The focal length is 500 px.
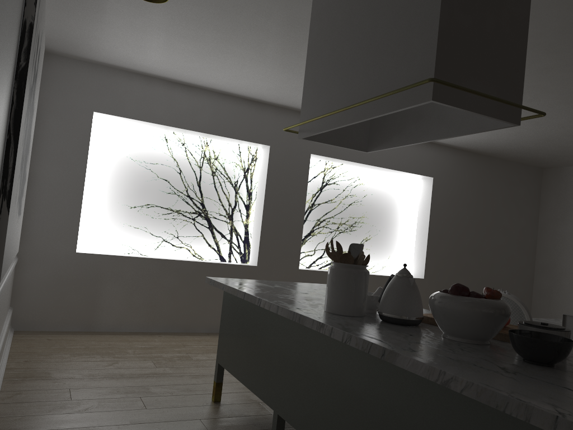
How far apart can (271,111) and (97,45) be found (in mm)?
1852

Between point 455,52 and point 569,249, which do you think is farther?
point 569,249

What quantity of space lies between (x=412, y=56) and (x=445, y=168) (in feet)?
16.0

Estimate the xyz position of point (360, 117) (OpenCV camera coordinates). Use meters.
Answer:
(0.28, -0.37, 1.89)

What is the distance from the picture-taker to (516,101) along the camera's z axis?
171 cm

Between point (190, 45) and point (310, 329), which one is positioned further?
point (190, 45)

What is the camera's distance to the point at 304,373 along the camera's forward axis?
6.67 ft

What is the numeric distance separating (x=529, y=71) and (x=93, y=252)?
3890 millimetres

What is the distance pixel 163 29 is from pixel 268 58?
809 mm

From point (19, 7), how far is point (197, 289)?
11.5 ft

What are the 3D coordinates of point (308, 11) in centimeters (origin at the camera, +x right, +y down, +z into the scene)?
(13, -122, 298)

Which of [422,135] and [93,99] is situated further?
[93,99]

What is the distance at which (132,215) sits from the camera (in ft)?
16.3

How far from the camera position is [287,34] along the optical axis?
11.0ft

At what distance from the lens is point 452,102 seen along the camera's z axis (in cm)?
158

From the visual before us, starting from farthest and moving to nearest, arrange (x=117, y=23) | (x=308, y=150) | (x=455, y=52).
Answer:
1. (x=308, y=150)
2. (x=117, y=23)
3. (x=455, y=52)

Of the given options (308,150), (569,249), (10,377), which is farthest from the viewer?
(569,249)

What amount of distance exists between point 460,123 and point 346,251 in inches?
166

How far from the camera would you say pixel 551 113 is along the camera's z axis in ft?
14.7

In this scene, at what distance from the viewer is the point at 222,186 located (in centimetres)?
539

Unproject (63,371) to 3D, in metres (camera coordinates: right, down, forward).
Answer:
(-1.44, 1.01, 3.21)

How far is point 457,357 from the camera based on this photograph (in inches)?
55.9

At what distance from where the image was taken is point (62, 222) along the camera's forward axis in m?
4.32
